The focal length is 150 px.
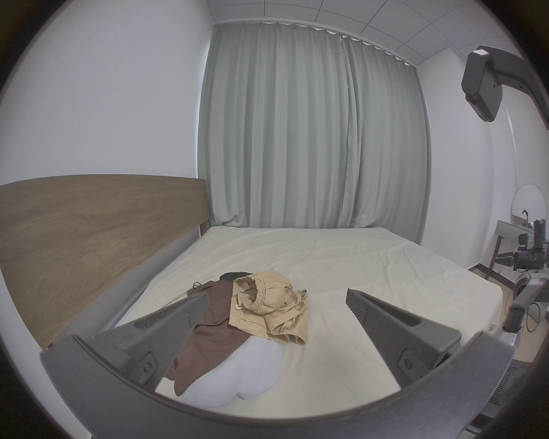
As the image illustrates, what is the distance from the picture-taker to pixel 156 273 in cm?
63.1

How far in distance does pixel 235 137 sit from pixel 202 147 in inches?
12.76

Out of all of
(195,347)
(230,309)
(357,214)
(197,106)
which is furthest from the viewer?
(357,214)

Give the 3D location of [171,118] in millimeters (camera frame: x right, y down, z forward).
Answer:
(-722, -716, 784)

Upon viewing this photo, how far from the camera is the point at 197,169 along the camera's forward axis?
1.266m

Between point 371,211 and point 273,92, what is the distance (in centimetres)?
161.6

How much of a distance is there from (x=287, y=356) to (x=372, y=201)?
1.657 m

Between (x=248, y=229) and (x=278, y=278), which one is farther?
(x=248, y=229)

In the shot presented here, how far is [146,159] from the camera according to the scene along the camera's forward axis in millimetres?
621

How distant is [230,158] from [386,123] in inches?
68.46

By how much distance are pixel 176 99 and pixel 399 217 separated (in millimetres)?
2557

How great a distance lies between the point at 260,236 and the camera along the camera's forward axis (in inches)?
48.34

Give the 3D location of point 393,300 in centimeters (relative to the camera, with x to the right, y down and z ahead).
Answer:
(49.2, 33.3, 46.4)

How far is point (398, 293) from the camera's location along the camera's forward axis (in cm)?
49.1

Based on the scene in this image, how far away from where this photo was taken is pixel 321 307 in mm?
490

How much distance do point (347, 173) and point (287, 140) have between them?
69.1cm

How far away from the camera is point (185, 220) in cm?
94.4

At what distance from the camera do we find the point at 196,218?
113.0 cm

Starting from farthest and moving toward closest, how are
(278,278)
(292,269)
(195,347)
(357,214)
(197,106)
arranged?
(357,214) → (197,106) → (292,269) → (278,278) → (195,347)

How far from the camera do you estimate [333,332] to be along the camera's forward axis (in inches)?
14.92

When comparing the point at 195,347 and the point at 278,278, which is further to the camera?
the point at 278,278

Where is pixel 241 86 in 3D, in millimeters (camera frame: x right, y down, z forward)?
(-317, -1294, 1113)

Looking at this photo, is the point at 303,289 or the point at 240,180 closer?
the point at 303,289
